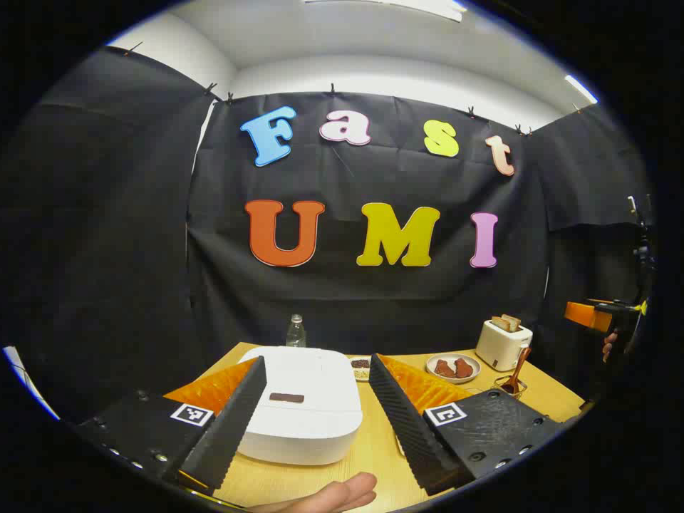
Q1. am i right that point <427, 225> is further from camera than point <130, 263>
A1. yes

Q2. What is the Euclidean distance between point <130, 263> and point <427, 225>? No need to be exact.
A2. The estimated distance from point <427, 225> to point <130, 263> is 1134 millimetres.

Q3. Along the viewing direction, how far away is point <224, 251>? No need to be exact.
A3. From where the picture was taken, point <224, 251> is about 819 millimetres away.

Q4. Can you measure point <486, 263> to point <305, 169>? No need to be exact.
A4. Point <486, 263> and point <305, 169> sit about 924 millimetres from each other.

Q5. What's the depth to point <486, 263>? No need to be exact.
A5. The camera sees point <486, 263> at a depth of 895 millimetres.

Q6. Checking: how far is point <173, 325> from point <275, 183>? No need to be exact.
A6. In the real scene, point <173, 325> and point <275, 183> are separated by 784 millimetres, point to point.

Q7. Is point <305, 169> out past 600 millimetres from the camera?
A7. yes

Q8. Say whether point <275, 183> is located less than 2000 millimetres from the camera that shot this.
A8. yes

